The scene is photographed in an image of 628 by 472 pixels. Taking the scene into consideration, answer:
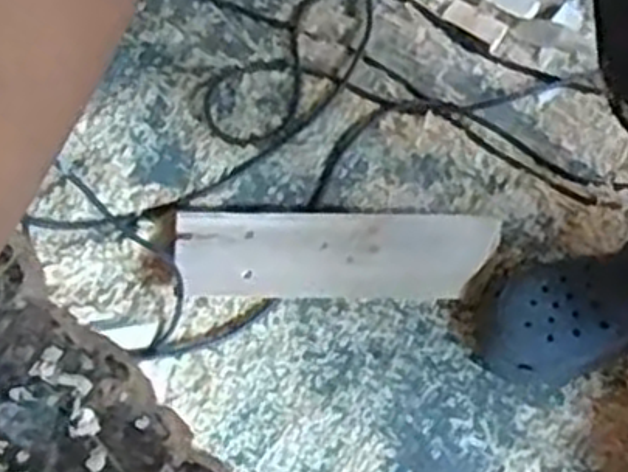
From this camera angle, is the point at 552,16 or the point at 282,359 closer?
the point at 282,359

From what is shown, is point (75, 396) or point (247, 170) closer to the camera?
point (75, 396)

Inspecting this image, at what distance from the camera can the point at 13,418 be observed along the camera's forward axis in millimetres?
289

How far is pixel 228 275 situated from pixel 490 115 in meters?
0.37

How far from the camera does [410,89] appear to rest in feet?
3.99

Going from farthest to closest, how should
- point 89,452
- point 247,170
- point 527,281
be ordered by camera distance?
point 247,170 → point 527,281 → point 89,452

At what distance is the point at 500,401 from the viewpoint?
105.3 centimetres

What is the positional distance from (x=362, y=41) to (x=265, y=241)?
30.1 cm

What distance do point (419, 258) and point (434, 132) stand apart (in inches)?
6.43

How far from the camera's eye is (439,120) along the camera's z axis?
1194 millimetres

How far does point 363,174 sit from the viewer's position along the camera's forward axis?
116.7cm

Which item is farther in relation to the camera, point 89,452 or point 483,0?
point 483,0

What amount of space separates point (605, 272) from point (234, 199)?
0.40m

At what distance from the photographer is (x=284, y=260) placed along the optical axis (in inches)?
43.30

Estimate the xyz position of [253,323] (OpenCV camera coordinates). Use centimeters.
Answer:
(-6.5, 9.4, 108.6)

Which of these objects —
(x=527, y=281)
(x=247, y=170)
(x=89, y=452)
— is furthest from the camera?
(x=247, y=170)

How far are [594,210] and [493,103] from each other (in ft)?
0.57

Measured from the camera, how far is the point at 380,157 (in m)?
1.18

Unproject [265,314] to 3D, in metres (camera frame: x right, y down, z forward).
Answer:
(-0.052, 0.084, 1.088)

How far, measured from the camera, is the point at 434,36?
1.25 m

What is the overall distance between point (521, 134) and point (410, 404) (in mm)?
354

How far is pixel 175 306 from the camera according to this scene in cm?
108.0

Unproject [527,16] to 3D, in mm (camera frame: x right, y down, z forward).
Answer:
(260, -267, 1251)
